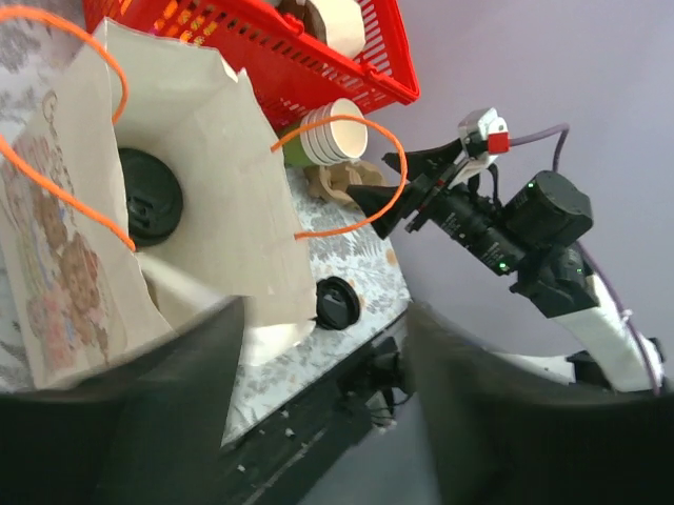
**Report the distance the bag located at (87, 310) lies ahead of the fingertips along the gripper's heading. Report lengths in mm. A rough figure will do. Digits only.**
77

**Before grasping the bag located at (87, 310), should you move the gripper right? Write 1 for yes and 0 for no.**
0

